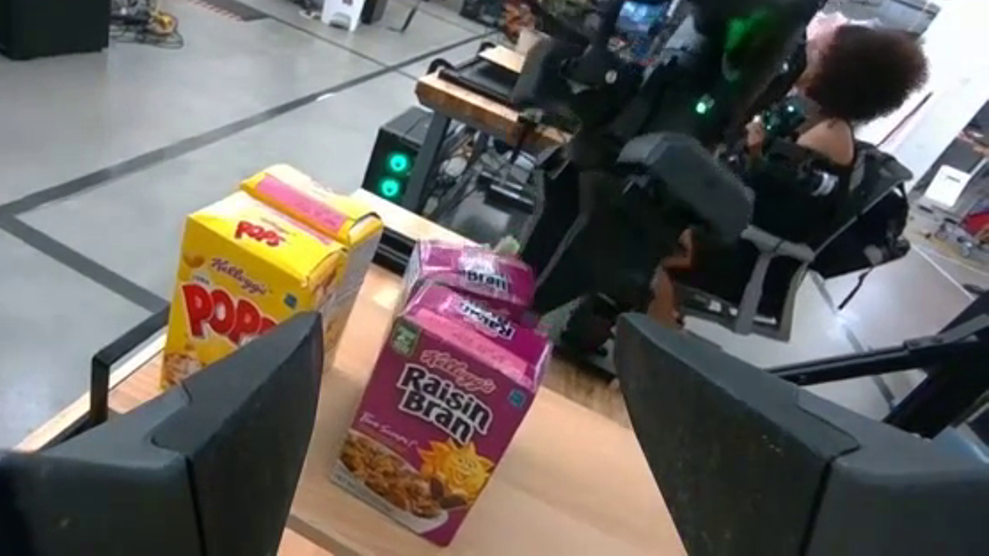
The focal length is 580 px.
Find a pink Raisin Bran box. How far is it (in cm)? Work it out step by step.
Pixel: (462, 361)
Endpoints: (369, 380), (505, 447)
Size in the image = sqrt((505 - 369)^2 + (447 - 380)^2) = 152 px
Actual size ≈ 7.1 cm
Distance = focal length * actual size / size in the image = 580 * 7.1 / 152 = 27.1 cm
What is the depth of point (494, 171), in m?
2.972
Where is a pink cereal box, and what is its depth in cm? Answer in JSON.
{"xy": [485, 274], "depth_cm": 31.1}
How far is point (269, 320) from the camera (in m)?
0.280
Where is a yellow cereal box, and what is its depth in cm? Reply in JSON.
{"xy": [261, 263], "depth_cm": 26.8}
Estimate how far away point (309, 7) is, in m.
5.388
